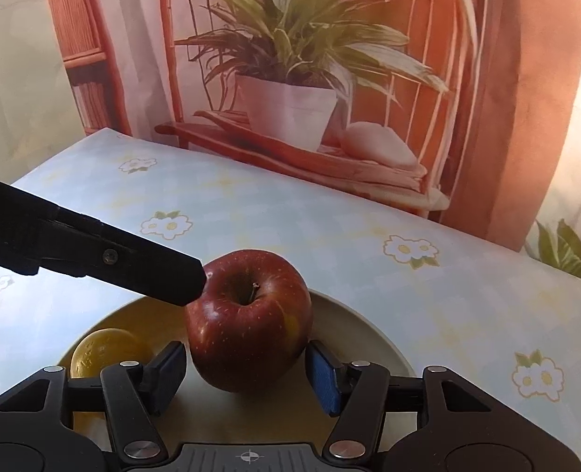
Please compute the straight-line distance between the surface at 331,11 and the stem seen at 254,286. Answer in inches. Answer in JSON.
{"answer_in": 12.0}
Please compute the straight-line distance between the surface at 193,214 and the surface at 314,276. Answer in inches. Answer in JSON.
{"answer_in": 4.9}
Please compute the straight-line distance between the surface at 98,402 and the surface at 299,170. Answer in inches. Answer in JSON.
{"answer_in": 15.6}
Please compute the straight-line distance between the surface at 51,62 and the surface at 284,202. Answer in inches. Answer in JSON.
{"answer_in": 31.8}
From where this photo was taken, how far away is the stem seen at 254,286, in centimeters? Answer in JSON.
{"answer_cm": 14.7}
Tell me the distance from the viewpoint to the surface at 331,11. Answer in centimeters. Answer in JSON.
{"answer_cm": 30.4}
